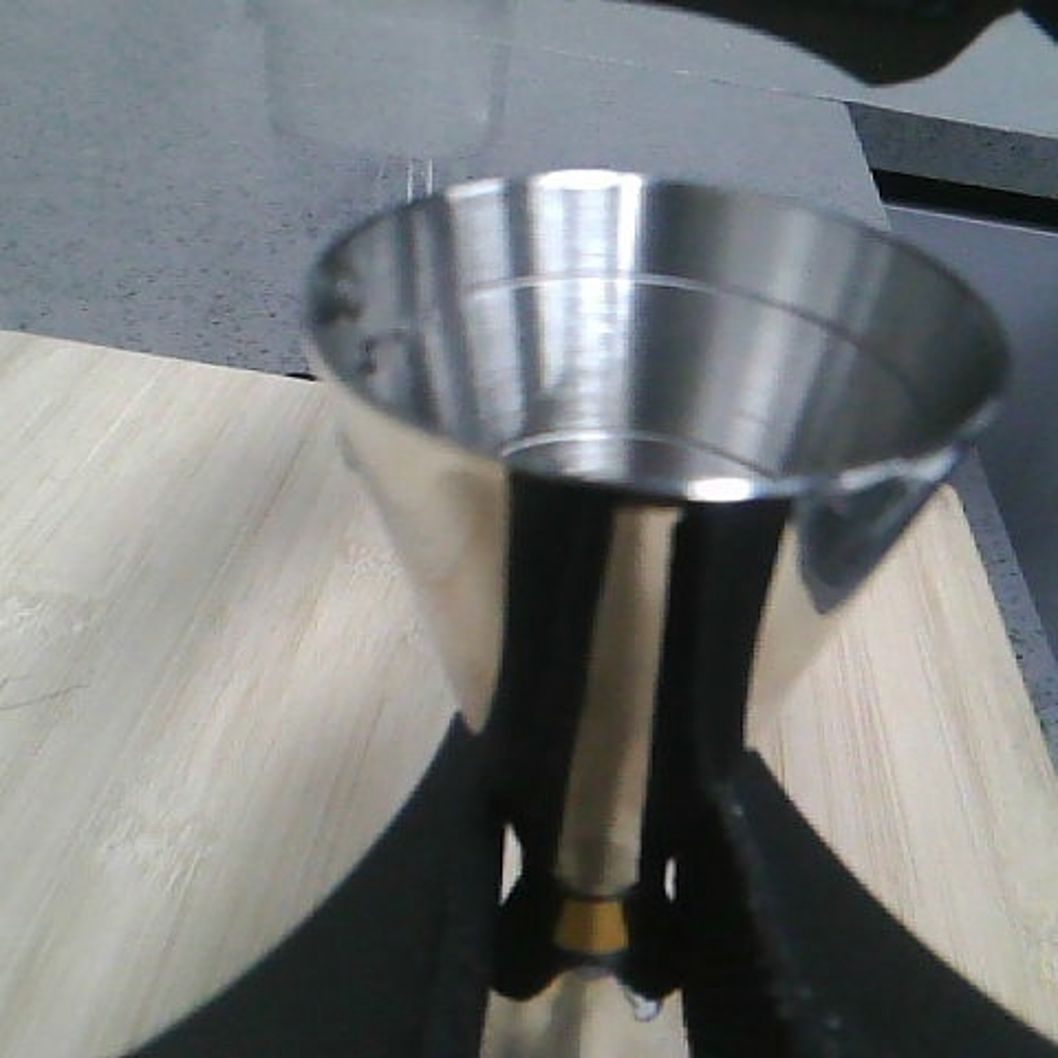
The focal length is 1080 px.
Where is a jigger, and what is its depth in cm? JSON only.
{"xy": [646, 408], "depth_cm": 12.7}
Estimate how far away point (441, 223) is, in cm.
11.1
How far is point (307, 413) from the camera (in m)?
0.291
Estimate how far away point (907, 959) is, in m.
0.071
